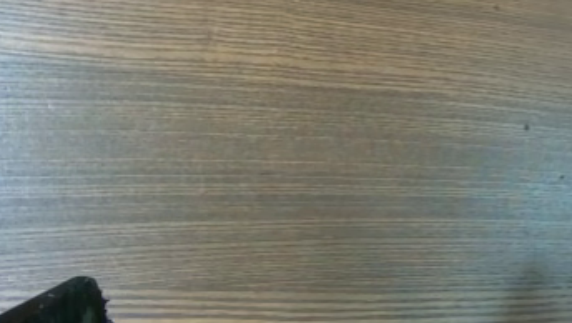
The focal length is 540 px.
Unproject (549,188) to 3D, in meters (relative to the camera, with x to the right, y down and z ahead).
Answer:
(0.180, 0.020, 0.349)

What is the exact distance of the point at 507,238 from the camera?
346 mm

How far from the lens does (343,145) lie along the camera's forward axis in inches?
12.83

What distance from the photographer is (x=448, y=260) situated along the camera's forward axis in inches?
13.37

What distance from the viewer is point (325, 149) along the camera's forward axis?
12.77 inches

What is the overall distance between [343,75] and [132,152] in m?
0.127

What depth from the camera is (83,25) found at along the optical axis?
30.2cm

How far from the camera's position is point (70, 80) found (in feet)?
0.992

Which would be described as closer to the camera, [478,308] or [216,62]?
[216,62]

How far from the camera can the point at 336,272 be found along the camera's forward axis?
32.8 centimetres

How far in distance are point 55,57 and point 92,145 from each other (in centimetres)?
5.0

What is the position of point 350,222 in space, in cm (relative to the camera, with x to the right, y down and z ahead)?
(4.0, 3.7, 32.8)

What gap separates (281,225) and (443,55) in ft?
0.482

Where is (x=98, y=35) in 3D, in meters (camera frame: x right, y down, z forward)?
(-0.099, -0.068, 0.304)

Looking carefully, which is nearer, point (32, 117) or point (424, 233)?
point (32, 117)

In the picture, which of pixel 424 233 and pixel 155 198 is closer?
pixel 155 198

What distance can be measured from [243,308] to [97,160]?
0.115 metres

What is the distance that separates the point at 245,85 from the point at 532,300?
237mm

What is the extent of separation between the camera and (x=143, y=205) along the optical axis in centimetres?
31.0

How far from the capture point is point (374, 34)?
32.7cm

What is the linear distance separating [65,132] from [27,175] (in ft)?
0.093
